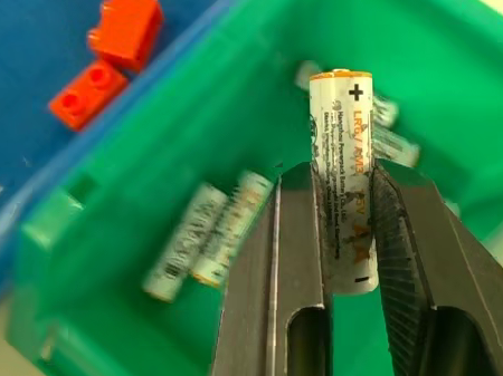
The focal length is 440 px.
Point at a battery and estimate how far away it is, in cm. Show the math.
Pixel: (341, 93)
Opposite edges: (340, 70), (346, 293)
Size in pixels = sqrt((346 - 340)^2 + (293 - 70)^2) = 223 px
Real size ≈ 4.7 cm
Depth = focal length * real size / size in pixels = 440 * 4.7 / 223 = 9.3 cm
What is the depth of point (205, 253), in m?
0.191
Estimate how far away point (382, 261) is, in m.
0.081
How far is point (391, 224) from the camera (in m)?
0.076
